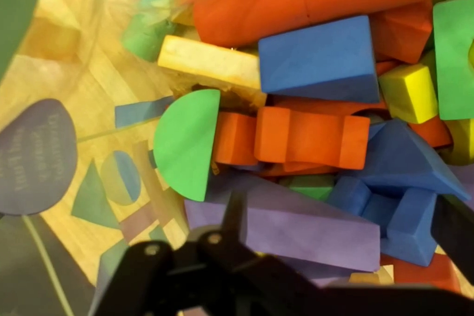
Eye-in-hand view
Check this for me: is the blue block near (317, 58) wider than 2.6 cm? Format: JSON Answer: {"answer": true}
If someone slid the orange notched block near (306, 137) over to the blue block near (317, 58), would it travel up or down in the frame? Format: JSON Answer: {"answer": "up"}
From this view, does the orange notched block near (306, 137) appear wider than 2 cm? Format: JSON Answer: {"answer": true}
